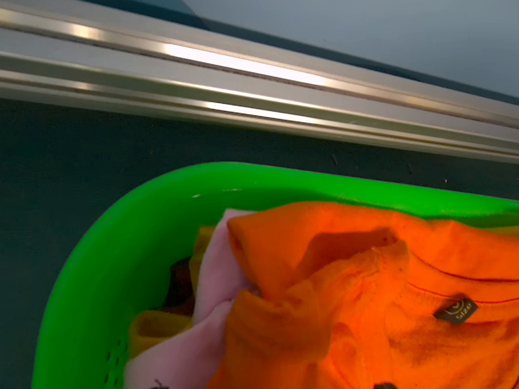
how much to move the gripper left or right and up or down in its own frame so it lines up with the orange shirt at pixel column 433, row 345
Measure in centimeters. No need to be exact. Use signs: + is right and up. 9, -6
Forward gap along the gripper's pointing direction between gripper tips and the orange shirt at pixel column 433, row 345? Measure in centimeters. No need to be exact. 6
